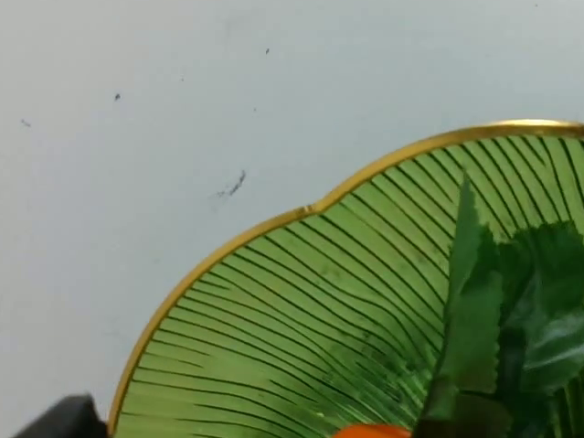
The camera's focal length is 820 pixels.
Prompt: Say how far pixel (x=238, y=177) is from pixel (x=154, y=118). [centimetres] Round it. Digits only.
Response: 5

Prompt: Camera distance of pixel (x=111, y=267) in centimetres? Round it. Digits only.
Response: 33

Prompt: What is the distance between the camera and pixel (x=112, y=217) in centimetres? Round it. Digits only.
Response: 34

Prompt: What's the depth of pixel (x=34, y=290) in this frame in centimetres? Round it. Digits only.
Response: 36

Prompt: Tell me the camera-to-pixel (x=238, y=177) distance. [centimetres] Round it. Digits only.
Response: 31

